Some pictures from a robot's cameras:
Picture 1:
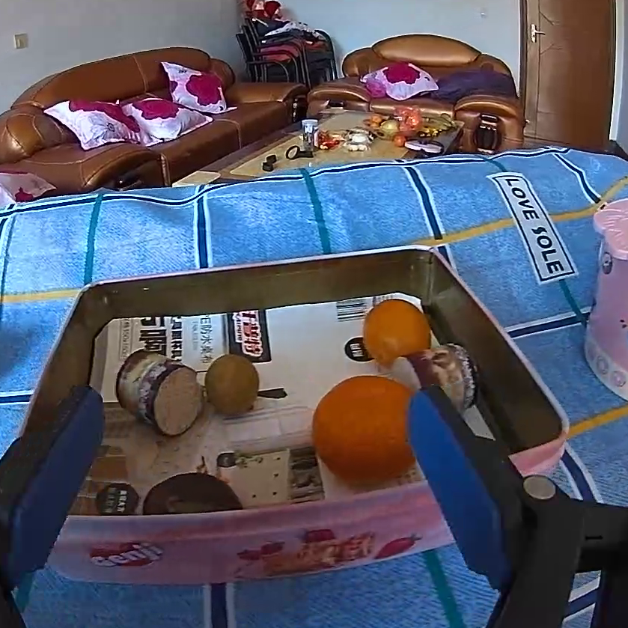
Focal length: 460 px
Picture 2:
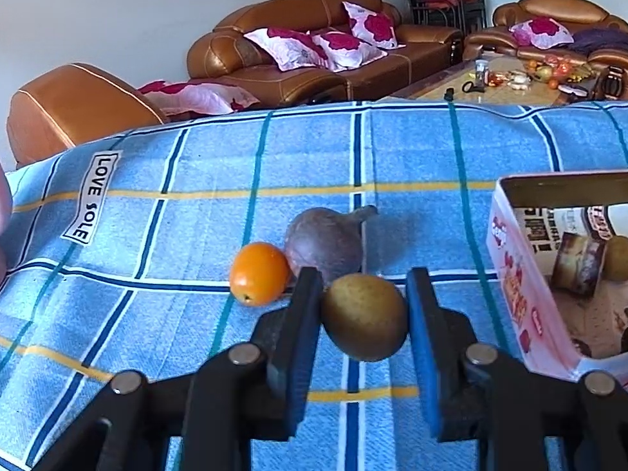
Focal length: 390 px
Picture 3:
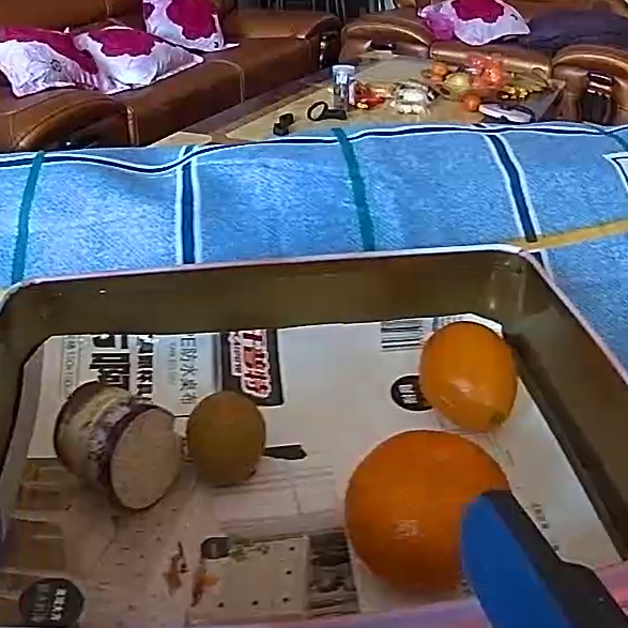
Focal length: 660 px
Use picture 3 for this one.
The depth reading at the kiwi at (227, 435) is 20.2 centimetres.
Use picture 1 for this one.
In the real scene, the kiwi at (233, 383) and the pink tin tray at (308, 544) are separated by 9.1 centimetres, point to point.
